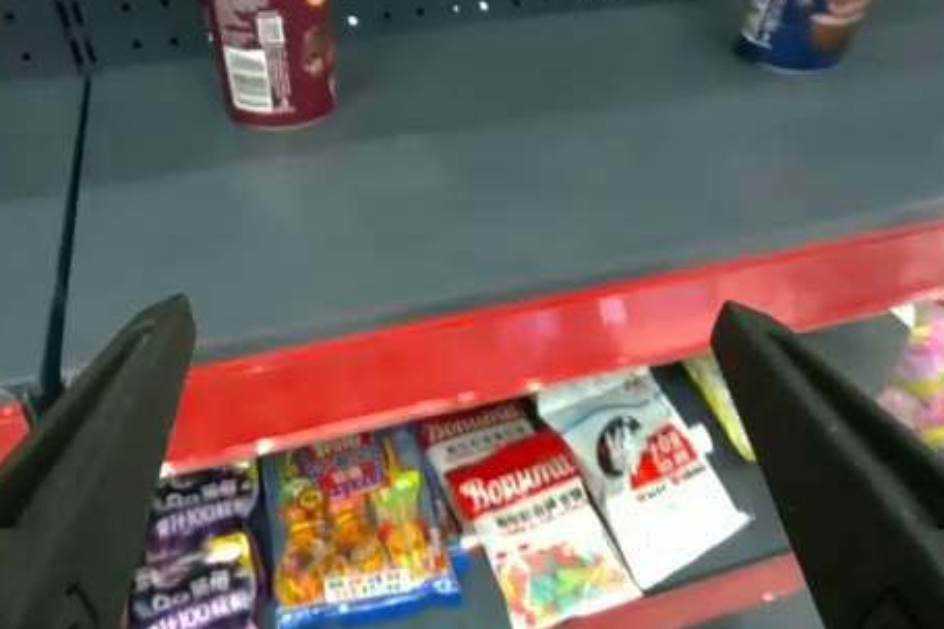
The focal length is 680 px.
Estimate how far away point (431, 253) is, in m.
0.301
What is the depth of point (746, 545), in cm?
64.9
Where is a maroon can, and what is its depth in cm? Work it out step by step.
Pixel: (268, 7)
Opposite edges: (217, 51), (333, 40)
Apparent size = √((333 - 217)² + (51 - 40)²) = 117 px
True size ≈ 6.3 cm
Depth = focal length × true size / apparent size = 680 × 6.3 / 117 = 36.6 cm
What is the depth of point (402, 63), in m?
0.446
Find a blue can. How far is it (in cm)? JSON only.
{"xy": [824, 17], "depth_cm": 40.2}
